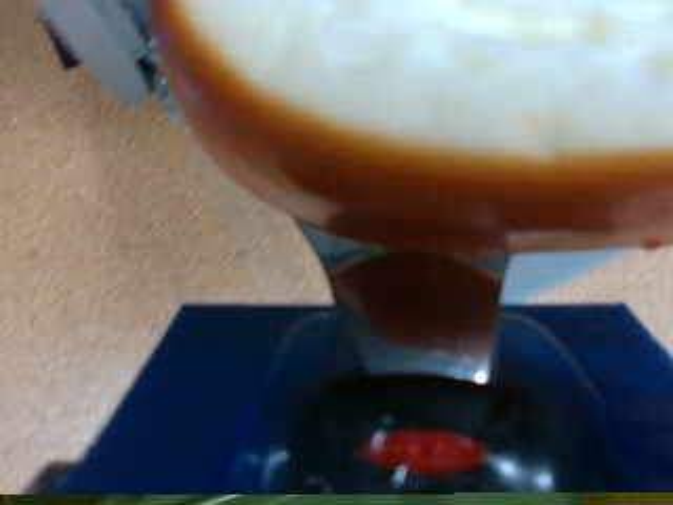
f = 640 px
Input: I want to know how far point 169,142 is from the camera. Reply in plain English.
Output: The estimated depth of point 169,142 from the camera is 38.5 cm.
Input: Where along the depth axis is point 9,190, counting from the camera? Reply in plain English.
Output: Seen from the camera, point 9,190 lies at a depth of 37.8 cm.
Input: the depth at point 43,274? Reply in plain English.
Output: The distance between the lens and point 43,274 is 37.1 cm.
